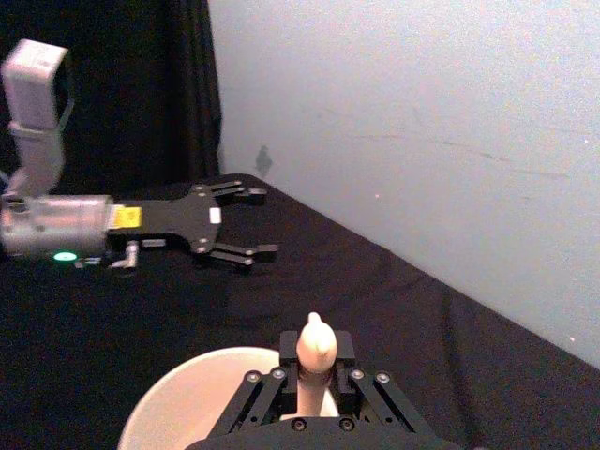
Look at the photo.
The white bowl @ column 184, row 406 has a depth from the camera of 0.259 m.
